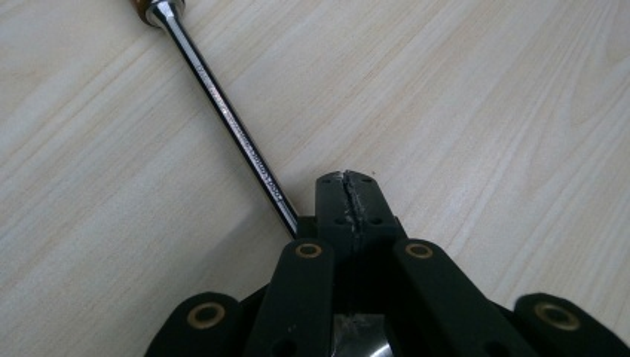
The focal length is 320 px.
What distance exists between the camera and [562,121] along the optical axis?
146 millimetres

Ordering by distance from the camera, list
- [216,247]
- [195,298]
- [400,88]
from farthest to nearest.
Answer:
1. [400,88]
2. [216,247]
3. [195,298]

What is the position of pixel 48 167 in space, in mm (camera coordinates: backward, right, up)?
(-111, -93, 4)

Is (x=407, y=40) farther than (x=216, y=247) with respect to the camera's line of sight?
Yes

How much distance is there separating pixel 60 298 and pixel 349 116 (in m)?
0.12

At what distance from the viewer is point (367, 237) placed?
7.7 centimetres

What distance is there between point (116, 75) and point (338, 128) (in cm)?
8.7

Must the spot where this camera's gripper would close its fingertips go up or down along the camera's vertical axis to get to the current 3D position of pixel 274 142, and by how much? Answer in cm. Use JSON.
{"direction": "up", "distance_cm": 2.2}

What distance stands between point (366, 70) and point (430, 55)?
0.03m

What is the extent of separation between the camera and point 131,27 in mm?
126

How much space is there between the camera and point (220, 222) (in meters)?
0.12

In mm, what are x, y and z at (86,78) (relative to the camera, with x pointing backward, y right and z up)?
(-119, -85, 38)

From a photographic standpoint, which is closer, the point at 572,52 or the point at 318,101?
the point at 318,101

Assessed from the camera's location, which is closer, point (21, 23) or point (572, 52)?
point (21, 23)

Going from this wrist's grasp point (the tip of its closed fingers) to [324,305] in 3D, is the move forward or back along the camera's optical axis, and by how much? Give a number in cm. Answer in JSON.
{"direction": "back", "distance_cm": 5.8}

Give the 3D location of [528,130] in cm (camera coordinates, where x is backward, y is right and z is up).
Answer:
(-14.2, 9.5, 2.2)

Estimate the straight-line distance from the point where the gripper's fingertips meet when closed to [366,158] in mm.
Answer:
24

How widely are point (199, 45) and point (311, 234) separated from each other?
0.302 feet

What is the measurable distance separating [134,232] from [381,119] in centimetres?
10.2

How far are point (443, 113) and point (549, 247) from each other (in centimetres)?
7.1

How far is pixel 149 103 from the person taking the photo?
0.395ft

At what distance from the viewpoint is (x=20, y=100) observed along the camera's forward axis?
114mm

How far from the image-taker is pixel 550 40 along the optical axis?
0.15m

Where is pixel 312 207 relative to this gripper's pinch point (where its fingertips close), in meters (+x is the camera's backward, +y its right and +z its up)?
(-0.006, -0.010, -0.003)

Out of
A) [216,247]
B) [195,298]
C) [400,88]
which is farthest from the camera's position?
[400,88]

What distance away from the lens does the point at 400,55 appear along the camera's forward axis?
14.0cm

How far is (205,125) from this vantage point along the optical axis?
0.12 m
